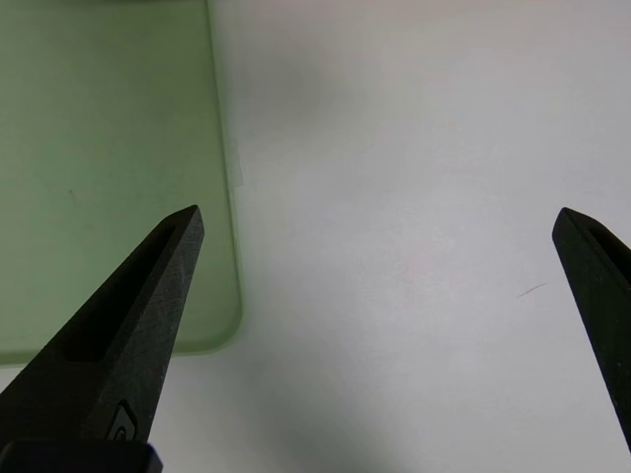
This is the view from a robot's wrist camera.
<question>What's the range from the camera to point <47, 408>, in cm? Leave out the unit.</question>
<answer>6.6</answer>
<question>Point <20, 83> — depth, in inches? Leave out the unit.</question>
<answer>11.8</answer>
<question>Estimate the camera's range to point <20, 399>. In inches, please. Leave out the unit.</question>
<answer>2.7</answer>
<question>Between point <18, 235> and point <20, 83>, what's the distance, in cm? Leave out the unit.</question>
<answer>9.9</answer>
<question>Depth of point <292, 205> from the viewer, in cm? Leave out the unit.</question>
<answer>31.2</answer>
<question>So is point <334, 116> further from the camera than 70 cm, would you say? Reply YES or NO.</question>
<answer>NO</answer>
